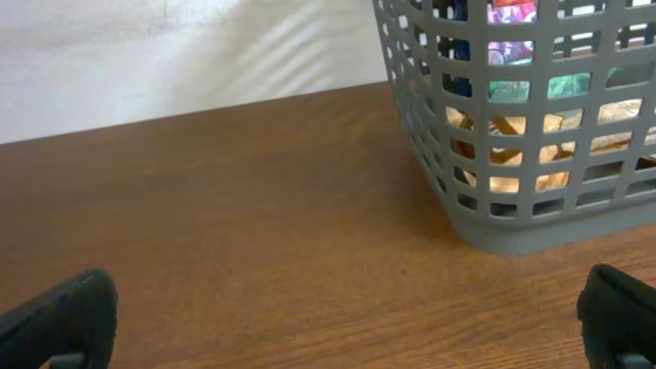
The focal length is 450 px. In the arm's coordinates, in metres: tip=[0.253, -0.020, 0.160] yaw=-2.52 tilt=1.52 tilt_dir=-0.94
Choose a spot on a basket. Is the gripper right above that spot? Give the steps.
Basket: pixel (625, 128)
Going straight down, the gripper lands: below the picture
Offset right in the picture ~ 0.149 m
Offset up in the picture ~ 0.165 m
Picture right, in the arm's axes = (cos(yaw), sin(yaw)) = (cos(-2.52), sin(-2.52)) = (-0.813, -0.582)
Picture up, in the arm's axes = (-sin(yaw), cos(yaw)) = (0.582, -0.813)
Move = offset right * picture right + offset up * picture up = 0.149 * (-0.813, -0.582) + 0.165 * (0.582, -0.813) = (-0.025, -0.221) m
New position = tip + move = (0.253, -0.020) + (-0.025, -0.221) = (0.228, -0.241) m
Distance to move = sqrt((-0.025)**2 + (-0.221)**2) = 0.222 m
Lined up (within 0.02 m)? 0.222 >= 0.02, so no
